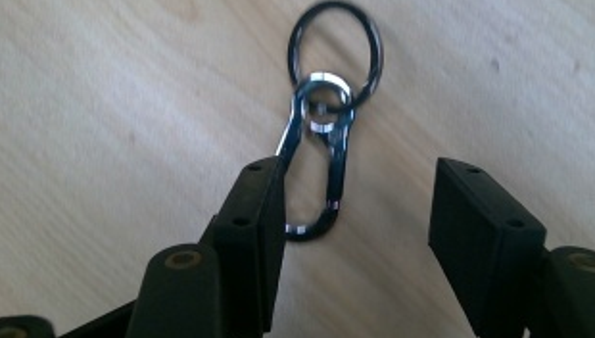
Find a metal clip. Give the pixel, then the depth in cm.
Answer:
(311, 162), 12.3 cm

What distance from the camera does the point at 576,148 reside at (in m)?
0.11

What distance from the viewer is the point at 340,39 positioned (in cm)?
12.0

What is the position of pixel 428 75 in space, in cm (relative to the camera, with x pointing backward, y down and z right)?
(-11.7, -2.7, 3.8)

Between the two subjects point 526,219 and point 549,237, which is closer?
point 526,219

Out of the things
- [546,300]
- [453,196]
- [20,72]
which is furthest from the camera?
[20,72]

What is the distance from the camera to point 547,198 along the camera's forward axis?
115mm

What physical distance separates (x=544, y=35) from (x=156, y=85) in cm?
11.3

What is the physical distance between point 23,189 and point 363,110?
0.355 feet

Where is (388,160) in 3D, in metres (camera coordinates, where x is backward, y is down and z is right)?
(-0.120, -0.002, 0.027)

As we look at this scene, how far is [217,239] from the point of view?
73mm

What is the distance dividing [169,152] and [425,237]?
0.264 ft

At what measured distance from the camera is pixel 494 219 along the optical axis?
7.1 cm

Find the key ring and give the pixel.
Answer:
(336, 52)

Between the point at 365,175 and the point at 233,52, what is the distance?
53 mm

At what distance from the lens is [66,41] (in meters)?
0.13

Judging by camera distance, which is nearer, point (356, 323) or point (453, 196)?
point (453, 196)

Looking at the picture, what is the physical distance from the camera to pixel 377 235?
12.2 centimetres

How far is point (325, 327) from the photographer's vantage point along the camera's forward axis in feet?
0.41
